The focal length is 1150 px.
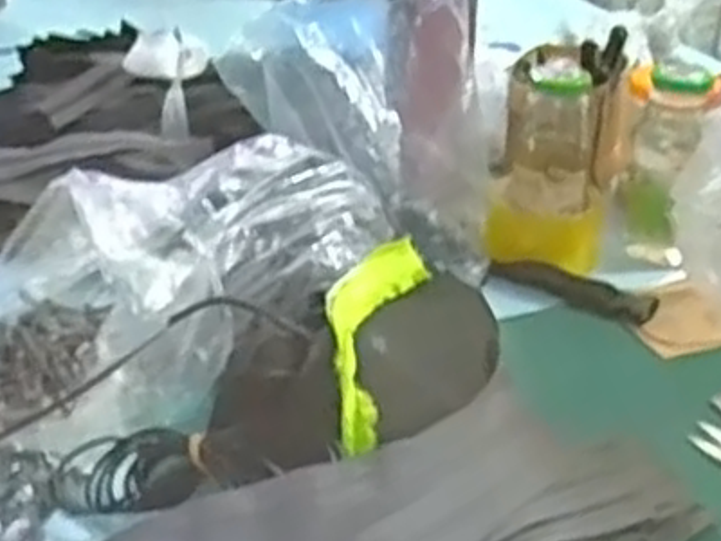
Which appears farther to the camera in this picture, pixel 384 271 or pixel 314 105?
pixel 314 105

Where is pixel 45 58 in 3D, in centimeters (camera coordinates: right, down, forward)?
(-30.9, -20.8, 114.0)

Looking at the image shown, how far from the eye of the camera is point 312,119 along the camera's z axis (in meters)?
0.93

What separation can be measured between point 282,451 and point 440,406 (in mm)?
99

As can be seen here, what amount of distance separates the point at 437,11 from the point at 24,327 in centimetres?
41.2

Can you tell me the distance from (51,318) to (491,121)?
49.8 cm

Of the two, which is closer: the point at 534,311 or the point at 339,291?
the point at 339,291

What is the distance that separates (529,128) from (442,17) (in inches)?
4.62

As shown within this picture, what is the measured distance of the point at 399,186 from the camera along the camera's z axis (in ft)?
2.94

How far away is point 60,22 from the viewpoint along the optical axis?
162.1 cm

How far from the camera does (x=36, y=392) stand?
753 millimetres

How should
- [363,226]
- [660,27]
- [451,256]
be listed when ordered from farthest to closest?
[660,27] → [451,256] → [363,226]

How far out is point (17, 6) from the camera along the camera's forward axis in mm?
1592

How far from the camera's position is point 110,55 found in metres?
1.13

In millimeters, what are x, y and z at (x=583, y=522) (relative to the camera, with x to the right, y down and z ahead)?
(121, 137, 627)

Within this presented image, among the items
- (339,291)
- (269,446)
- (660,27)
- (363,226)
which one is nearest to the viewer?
(269,446)

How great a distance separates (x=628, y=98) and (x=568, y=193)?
0.17 meters

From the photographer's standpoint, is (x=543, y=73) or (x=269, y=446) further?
(x=543, y=73)

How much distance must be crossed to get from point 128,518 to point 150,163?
0.37 meters

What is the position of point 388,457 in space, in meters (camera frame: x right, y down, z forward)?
(0.015, 0.099, 0.616)

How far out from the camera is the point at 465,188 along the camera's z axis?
0.96 meters

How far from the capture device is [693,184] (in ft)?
2.42

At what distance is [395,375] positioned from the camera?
2.199 feet
